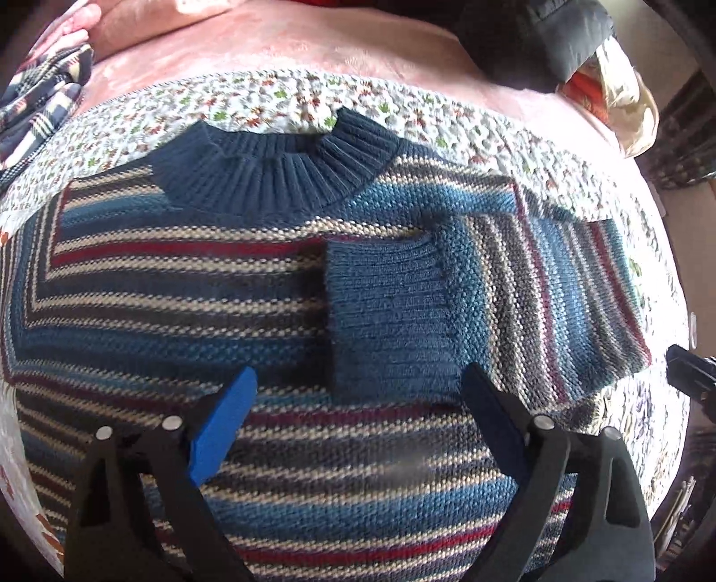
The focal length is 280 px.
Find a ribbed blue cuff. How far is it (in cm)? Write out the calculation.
Pixel: (389, 313)
Opposite edges: (390, 240), (397, 402)
Span in pixels = sqrt((397 - 390)^2 + (402 - 240)^2) = 162 px
True span: about 8.3 cm
Distance from the camera = focal length * true span / span in pixels = 280 * 8.3 / 162 = 14.3 cm
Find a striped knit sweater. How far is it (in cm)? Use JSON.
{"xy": [178, 286], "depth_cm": 13.0}
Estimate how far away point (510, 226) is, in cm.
15.4
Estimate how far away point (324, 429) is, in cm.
12.4
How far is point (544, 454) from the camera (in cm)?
5.3
